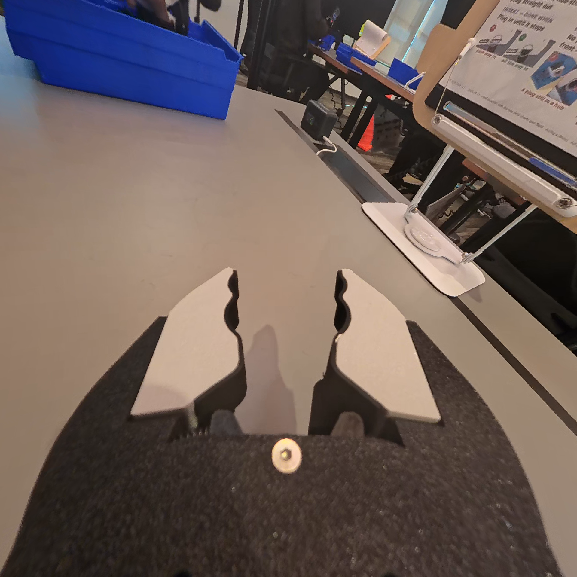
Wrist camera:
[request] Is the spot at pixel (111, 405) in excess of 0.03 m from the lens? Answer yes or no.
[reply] Yes.
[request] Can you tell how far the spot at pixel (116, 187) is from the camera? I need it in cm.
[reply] Around 26.6 cm.
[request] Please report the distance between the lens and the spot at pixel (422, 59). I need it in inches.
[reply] Around 64.6 in.
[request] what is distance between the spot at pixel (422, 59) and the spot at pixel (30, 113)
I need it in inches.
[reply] Around 89.1 in.
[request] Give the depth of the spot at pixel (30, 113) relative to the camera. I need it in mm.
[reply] Around 290 mm.
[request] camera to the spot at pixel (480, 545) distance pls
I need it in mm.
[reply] Around 39 mm.
